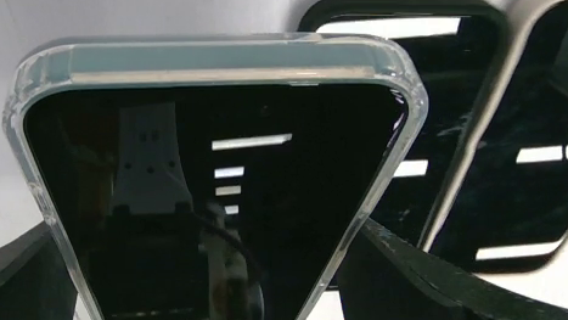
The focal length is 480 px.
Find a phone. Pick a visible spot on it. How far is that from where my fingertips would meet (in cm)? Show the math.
Where the fingertips would meet: pixel (211, 214), depth ≈ 14.9 cm
Phone: pixel (207, 175), depth ≈ 9.8 cm
Forward = object depth - fingertip depth = 9.8 - 14.9 = -5.1 cm
Right of the fingertips ≈ 0.0 cm
Down from the fingertips ≈ -1.4 cm
Distance = sqrt(forward^2 + right^2 + down^2) = sqrt((-5.1)^2 + 0.0^2 + (-1.4)^2) = 5.3 cm
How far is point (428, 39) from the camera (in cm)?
16.6
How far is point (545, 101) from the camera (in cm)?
18.6
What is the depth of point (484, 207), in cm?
22.2
